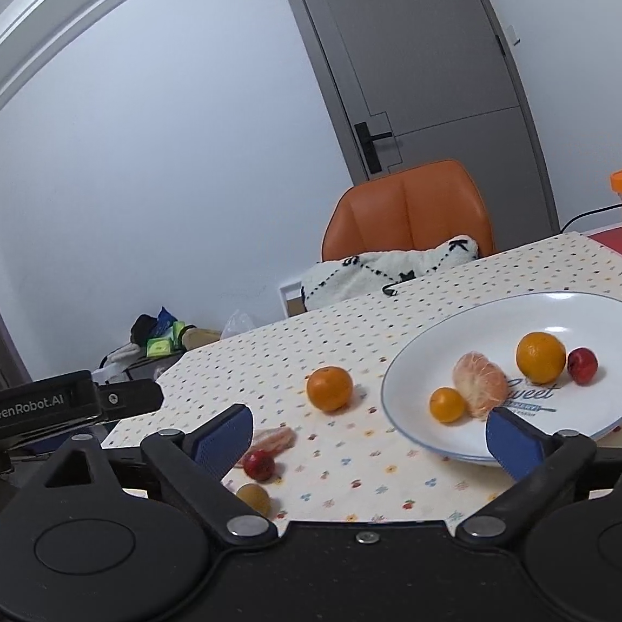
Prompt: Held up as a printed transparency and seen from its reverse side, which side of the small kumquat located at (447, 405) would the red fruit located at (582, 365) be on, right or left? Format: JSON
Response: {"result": "left"}

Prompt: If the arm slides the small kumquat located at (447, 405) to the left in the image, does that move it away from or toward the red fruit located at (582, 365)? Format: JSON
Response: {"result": "away from"}

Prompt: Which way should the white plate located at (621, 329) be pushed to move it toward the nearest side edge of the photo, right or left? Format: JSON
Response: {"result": "right"}

